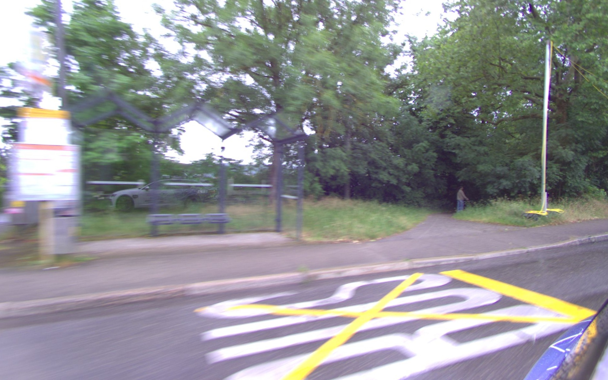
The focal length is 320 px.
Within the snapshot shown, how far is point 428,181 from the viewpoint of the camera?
20.1 metres

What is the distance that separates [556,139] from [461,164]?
23.2 feet

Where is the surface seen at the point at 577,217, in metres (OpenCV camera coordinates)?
(9.49, 0.92, 11.29)

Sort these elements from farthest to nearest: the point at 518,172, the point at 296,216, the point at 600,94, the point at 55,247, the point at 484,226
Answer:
the point at 518,172 > the point at 600,94 > the point at 484,226 > the point at 296,216 > the point at 55,247

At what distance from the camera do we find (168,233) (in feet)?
24.9

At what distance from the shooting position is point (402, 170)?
17.4 metres

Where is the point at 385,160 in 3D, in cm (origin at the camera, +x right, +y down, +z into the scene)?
(452, -160, 1785)

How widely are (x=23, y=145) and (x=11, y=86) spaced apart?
6644 mm

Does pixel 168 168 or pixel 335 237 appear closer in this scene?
pixel 335 237

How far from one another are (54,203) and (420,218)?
10638 mm

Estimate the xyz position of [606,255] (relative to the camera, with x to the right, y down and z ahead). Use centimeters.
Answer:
(641, 133, 690)

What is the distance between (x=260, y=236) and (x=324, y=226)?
1598 mm

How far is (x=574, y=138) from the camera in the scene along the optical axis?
1406 cm

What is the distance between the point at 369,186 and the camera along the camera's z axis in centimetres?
2098

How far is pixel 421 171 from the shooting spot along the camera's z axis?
20.4 m

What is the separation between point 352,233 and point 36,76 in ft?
21.1

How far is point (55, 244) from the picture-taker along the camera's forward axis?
487 cm

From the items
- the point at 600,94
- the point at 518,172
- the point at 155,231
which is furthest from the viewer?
the point at 518,172

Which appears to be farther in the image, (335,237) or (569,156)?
(569,156)

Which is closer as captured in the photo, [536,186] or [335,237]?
[335,237]

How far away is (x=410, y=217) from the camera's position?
1160 centimetres

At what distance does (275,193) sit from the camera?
42.4 feet

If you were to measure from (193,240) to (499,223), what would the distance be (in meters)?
9.65
